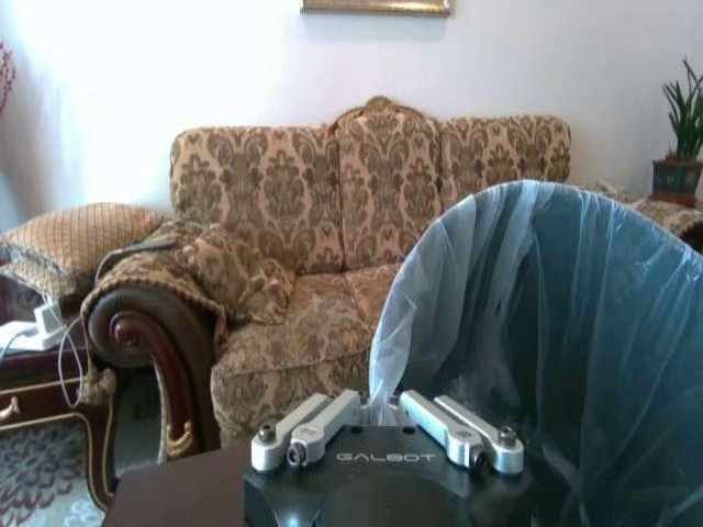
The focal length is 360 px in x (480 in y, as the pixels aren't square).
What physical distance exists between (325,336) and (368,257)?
0.605 meters

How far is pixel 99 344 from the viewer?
1034 mm

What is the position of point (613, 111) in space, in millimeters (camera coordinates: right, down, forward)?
(1674, -746, 2284)

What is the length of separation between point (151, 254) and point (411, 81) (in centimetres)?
146.6

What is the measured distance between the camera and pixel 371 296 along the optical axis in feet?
4.757

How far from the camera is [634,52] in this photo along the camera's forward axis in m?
2.231

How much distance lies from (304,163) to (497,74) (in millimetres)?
1238

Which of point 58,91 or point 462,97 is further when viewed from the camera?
point 462,97

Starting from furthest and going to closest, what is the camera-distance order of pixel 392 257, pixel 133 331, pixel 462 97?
1. pixel 462 97
2. pixel 392 257
3. pixel 133 331

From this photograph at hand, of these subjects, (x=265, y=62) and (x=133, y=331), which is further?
(x=265, y=62)

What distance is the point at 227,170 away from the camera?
156.3cm

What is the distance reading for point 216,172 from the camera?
155.5cm

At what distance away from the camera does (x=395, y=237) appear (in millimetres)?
1748

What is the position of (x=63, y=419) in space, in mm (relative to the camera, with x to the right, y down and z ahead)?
(-925, 369, 1125)

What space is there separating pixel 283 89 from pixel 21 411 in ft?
4.674

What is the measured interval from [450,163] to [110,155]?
167.6cm

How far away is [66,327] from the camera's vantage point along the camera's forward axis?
42.90 inches

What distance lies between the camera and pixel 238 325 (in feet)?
4.093

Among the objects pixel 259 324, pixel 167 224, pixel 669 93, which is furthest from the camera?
pixel 669 93

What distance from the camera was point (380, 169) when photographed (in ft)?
5.666

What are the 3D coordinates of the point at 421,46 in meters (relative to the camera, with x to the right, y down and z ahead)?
(0.364, -0.897, 1.943)

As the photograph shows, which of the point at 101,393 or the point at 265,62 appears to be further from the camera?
the point at 265,62

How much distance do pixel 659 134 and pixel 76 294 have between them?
3.360 metres
